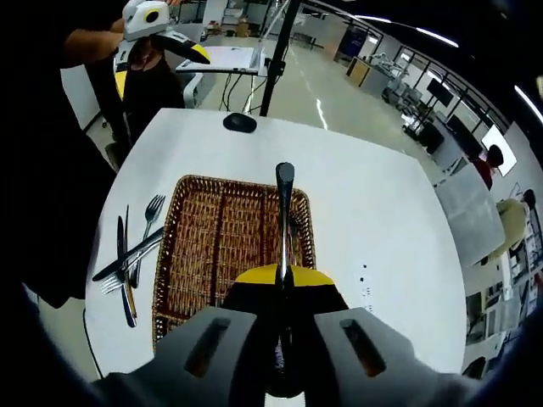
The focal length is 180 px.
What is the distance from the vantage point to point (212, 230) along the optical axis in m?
0.310

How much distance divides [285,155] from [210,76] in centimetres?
202.4

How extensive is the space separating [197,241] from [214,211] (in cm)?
6.9

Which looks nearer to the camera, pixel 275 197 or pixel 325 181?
pixel 275 197

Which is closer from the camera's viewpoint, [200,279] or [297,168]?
[200,279]

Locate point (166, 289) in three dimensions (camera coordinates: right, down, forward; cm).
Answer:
(-19.1, 16.9, 21.9)

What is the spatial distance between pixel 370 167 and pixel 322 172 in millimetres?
206

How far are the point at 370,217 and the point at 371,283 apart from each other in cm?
17.6

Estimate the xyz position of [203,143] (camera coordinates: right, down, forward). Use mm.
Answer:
(-205, -120, 433)

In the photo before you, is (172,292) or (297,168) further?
(297,168)

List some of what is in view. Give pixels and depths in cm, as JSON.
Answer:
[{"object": "basket", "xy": [212, 246], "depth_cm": 29.3}, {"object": "black mouse", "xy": [240, 123], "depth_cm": 48.3}]

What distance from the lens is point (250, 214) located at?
0.349 metres

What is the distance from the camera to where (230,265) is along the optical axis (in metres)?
0.281

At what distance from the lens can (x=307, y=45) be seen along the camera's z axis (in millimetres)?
4953

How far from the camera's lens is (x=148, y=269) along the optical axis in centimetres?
23.3

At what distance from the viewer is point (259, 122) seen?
0.538 metres

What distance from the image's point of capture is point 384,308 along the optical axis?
0.293 meters

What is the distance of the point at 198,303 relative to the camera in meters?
0.227
